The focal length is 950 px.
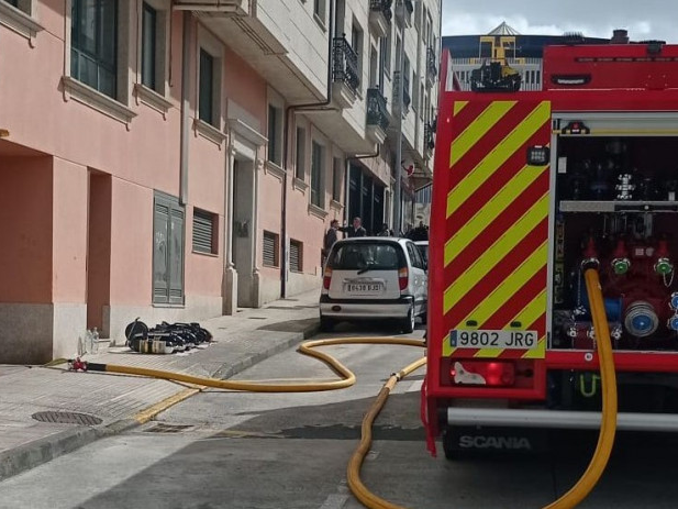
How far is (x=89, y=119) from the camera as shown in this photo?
39.1 ft

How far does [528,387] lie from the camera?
5.36 meters

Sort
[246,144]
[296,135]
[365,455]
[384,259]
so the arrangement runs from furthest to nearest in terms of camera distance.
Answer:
[296,135]
[246,144]
[384,259]
[365,455]

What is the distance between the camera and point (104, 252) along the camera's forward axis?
12595mm

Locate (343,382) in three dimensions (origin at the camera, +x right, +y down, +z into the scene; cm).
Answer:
(5, 139, 1045)

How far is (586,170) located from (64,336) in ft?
23.6

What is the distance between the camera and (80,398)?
8.95 metres

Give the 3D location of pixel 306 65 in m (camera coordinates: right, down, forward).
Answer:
(-0.66, -3.81, 19.28)

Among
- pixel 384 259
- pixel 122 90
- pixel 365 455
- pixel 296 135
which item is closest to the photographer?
pixel 365 455

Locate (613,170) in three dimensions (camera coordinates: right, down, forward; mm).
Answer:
(1668, -507, 5776)

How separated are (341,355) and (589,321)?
308 inches

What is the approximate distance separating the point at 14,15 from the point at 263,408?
15.8 feet

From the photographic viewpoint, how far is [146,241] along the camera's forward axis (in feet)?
45.4

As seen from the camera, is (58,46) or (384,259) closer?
(58,46)

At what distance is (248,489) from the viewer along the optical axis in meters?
6.06

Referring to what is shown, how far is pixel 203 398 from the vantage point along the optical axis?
9948mm

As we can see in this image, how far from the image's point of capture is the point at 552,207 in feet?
17.6

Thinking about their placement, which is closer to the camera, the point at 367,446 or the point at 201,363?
the point at 367,446

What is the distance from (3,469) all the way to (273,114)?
1570 centimetres

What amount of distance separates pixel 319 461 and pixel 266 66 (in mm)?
12884

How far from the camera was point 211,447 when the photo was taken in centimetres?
748

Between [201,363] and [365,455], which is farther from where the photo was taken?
[201,363]

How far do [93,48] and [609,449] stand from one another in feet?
31.2
